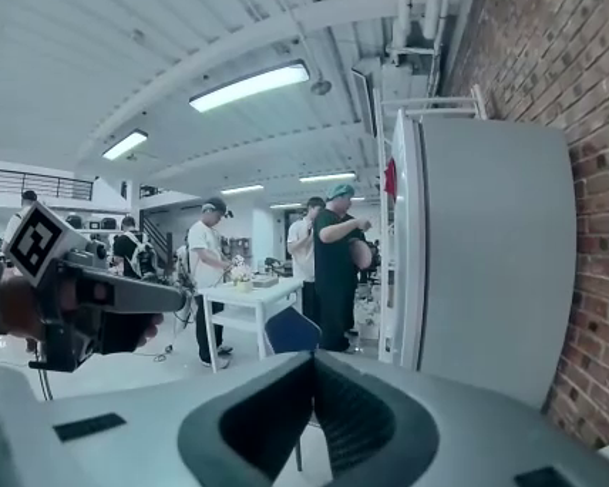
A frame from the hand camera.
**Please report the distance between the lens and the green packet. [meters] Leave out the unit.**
no green packet in view

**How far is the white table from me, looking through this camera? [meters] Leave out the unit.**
1.39

